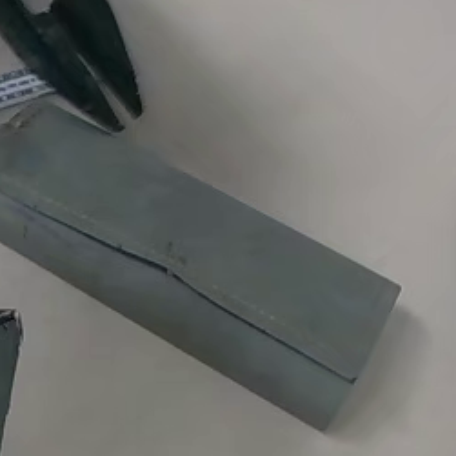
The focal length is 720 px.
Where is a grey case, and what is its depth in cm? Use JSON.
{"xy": [242, 291], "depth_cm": 22.2}
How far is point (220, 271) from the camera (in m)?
0.23
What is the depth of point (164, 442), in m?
0.21
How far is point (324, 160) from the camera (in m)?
0.28
